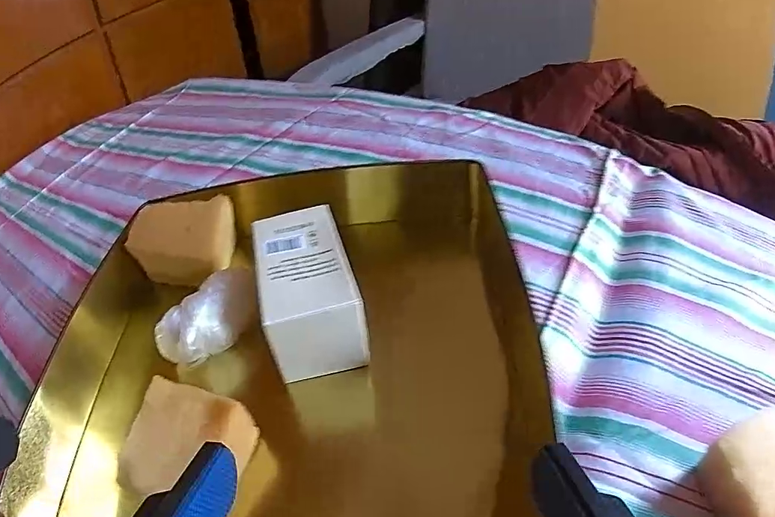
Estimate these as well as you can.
To place the gold tray @ column 403, row 451 at the sponge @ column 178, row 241, the robot would have to move it horizontally to the left in the image.
Which way the sponge moves to reach the white box @ column 311, row 306, left or right in the image: right.
Vertical direction in the photo, the gold tray @ column 403, row 451 to the white box @ column 311, row 306: up.
Looking at the image, the gold tray @ column 403, row 451 is positioned relative to the sponge in this vertical direction: down.
